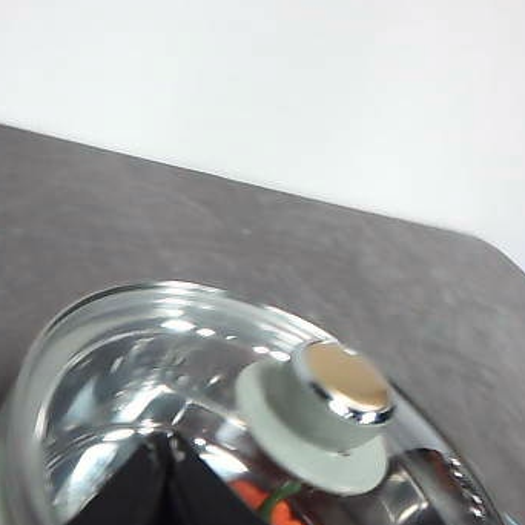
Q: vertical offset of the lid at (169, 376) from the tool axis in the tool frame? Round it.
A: down by 4 in
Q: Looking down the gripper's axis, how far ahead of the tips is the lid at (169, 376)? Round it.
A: 9 in
